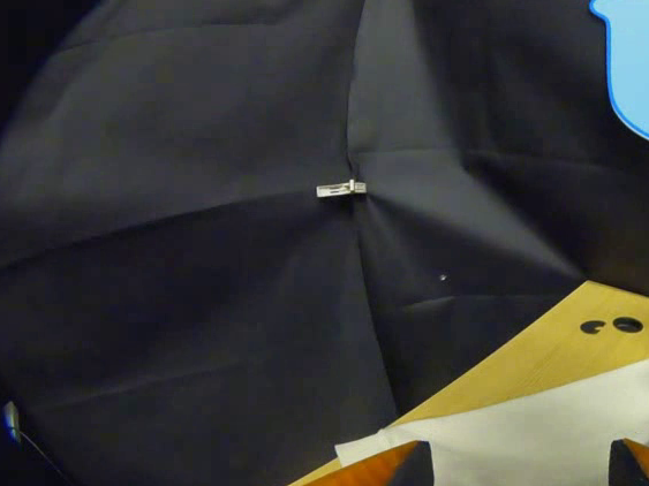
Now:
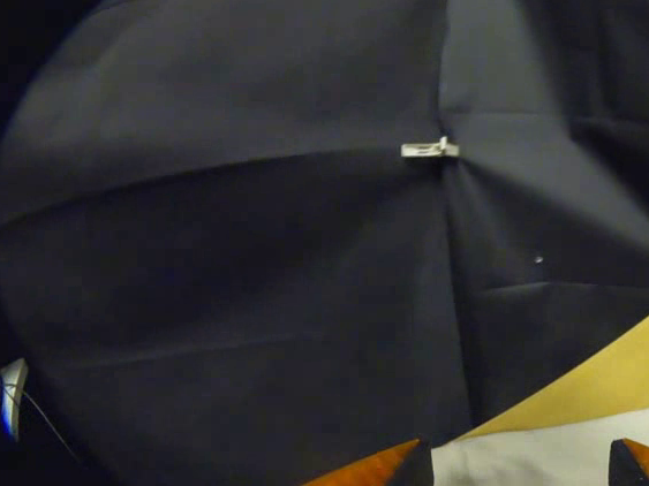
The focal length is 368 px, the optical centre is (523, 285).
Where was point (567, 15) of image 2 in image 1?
[460, 56]
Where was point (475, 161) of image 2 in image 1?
[381, 196]
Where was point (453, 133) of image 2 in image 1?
[361, 171]
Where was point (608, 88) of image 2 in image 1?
[493, 124]
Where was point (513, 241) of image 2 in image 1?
[418, 262]
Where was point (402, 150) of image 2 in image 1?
[317, 191]
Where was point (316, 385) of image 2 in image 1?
[264, 403]
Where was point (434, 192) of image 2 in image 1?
[347, 226]
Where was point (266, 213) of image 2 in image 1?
[208, 254]
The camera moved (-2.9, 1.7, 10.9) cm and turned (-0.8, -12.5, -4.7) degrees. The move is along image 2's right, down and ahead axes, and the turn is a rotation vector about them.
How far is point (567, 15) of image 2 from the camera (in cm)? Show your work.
In image 1: (460, 56)
Lens distortion: too large to triangulate
Estimated depth ≈ 48.3 cm
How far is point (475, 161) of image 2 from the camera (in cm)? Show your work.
In image 1: (381, 196)
Lens distortion: too large to triangulate
Estimated depth ≈ 62.8 cm
